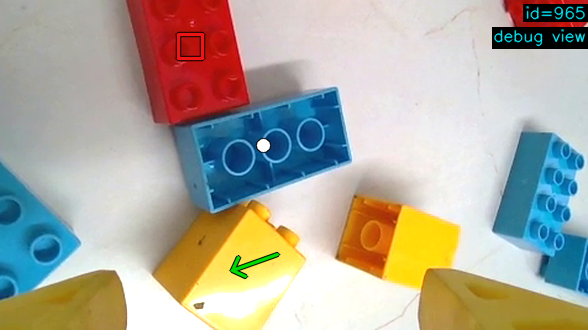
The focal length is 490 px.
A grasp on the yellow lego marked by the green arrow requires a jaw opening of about 4.2 cm.
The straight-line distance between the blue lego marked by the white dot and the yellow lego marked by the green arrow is 4.5 cm.
